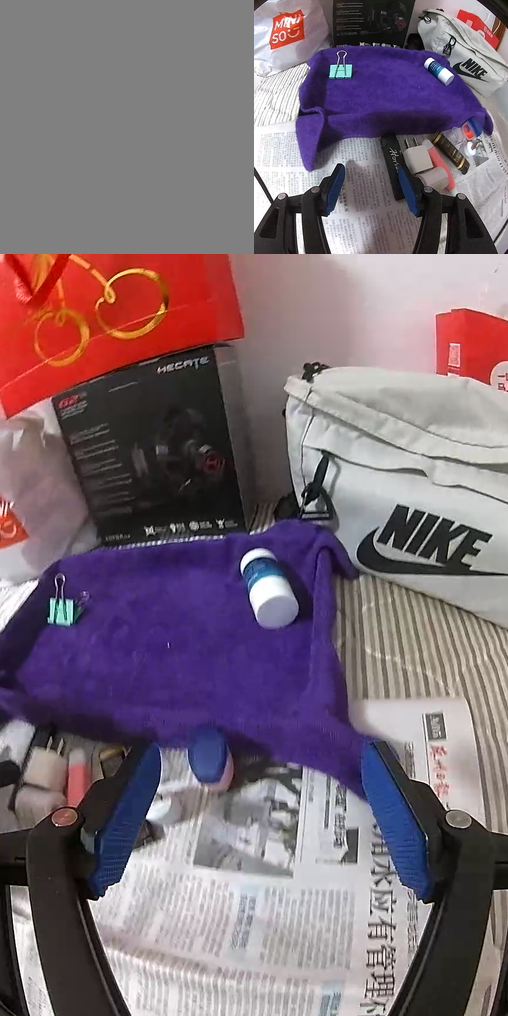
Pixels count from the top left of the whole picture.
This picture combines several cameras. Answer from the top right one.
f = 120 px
**What's the depth of the purple towel located at (x=383, y=98) in this frame? No need to be exact.**
Approximately 19 cm.

**how far away is the blue-and-white bottle located at (x=438, y=71) from the camera in this shot
No need to be exact.**
Approximately 24 cm.

**Which of the two, the binder clip located at (x=341, y=72) or the newspaper located at (x=364, y=195), is further from the camera?**
The binder clip.

**Compute the norm of the vector from the binder clip located at (x=341, y=72) to the newspaper located at (x=364, y=195). No need to be exact.**
Approximately 20 cm.

**Camera distance of the spot at pixel (x=386, y=103)? No need to be exact.**
Approximately 18 cm.

